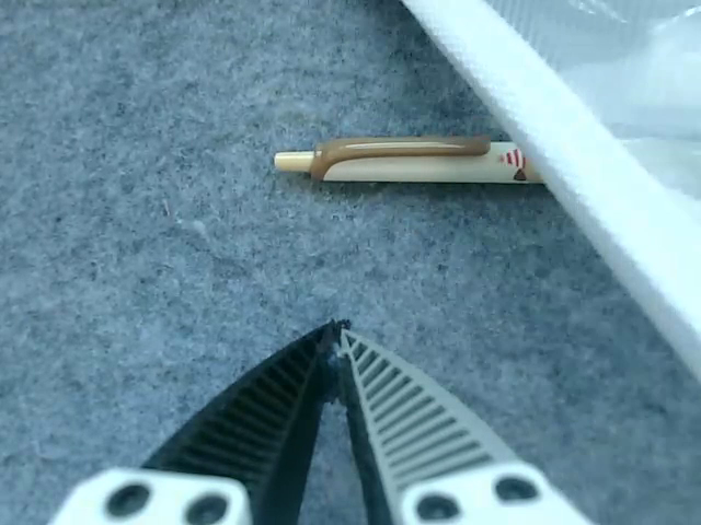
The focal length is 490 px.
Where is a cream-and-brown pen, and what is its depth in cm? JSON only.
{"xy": [405, 161], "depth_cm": 16.3}
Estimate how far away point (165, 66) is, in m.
0.194
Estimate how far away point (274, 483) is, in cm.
8.6
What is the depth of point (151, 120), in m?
0.192
